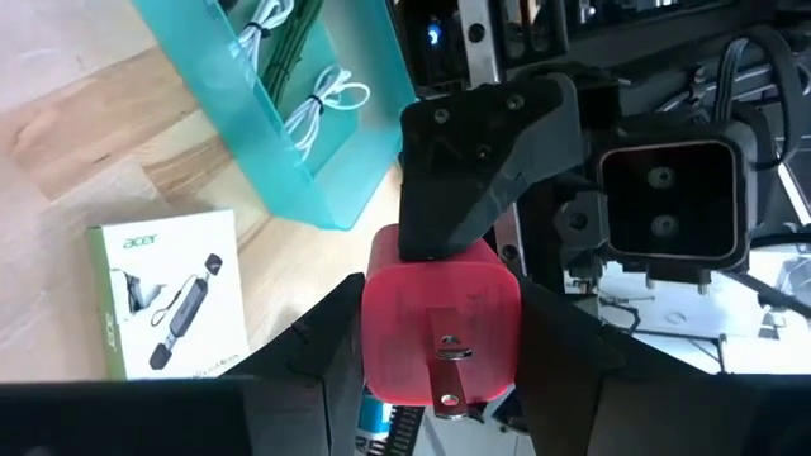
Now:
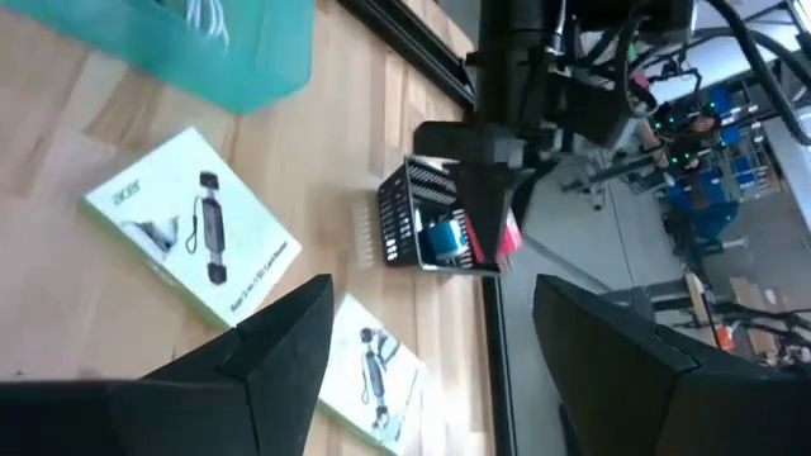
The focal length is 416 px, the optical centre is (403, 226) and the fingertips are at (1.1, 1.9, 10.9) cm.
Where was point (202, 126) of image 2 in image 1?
[239, 210]
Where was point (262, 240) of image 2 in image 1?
[221, 343]
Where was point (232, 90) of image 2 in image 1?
[282, 193]
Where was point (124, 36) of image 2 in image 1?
[233, 113]
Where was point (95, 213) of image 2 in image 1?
[99, 246]
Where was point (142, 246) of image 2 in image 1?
[115, 296]
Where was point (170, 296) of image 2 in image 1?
[101, 356]
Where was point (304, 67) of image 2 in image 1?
[351, 217]
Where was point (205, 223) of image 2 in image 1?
[184, 302]
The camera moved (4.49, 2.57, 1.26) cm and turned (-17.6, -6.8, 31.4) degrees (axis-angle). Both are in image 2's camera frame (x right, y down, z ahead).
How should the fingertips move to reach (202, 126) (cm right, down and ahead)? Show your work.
In image 1: (239, 210)
Lens distortion: small
With the camera's turn undone = (239, 210) rotated by (17.6, 6.8, -31.4) degrees = (269, 163)
Shift in x = 269 - 202 = 67 px
Pixels from centre = 269 - 403 = -134 px
Depth = (focal length * move right - pixels from centre * move ahead) / shift = (416 * 4.49 - (-134) * 1.26) / 67 = (1867.84 - (-168.84)) / 67 = 2036.68 / 67 = 30.4 cm
Right of the camera ~ -14.9 cm
Down from the camera ~ -7.4 cm
From the fingertips = (right, down, depth) - fingertips = (-14.9, -7.4, 30.4) - (1.1, 1.9, 10.9) = (-16.0, -9.3, 19.5) cm
If I closed now, would that point be between the fingertips? no
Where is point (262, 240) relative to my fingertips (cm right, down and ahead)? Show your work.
In image 1: (221, 343)
Lens distortion: small
With the camera's turn undone = (221, 343) rotated by (17.6, 6.8, -31.4) degrees = (330, 273)
Shift in x = 330 - 262 = 68 px
Pixels from centre = 330 - 403 = -73 px
Depth = (focal length * move right - pixels from centre * move ahead) / shift = (416 * 4.49 - (-73) * 1.26) / 68 = (1867.84 - (-91.98)) / 68 = 1959.82 / 68 = 28.8 cm
Right of the camera = (x - centre x) * depth / focal length = (262 - 403) * 28.8 / 416 = -9.8 cm
Down from the camera = (y - centre y) * depth / focal length = (240 - 226) * 28.8 / 416 = 1.0 cm
From the fingertips = (right, down, depth) - fingertips = (-9.8, 1.0, 28.8) - (1.1, 1.9, 10.9) = (-10.9, -0.9, 17.9) cm
If I closed now, would that point be between the fingertips? no
